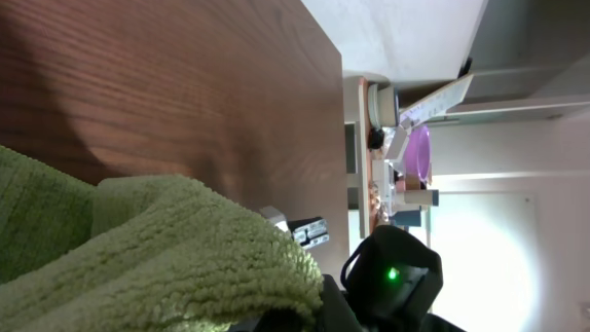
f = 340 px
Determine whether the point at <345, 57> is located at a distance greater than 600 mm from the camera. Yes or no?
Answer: Yes.
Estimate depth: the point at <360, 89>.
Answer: Around 1268 mm.
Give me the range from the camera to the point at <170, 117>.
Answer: Around 302 mm.
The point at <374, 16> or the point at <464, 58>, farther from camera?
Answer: The point at <464, 58>.
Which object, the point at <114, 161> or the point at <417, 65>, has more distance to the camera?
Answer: The point at <417, 65>.
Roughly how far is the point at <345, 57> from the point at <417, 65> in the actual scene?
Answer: Around 304 mm.
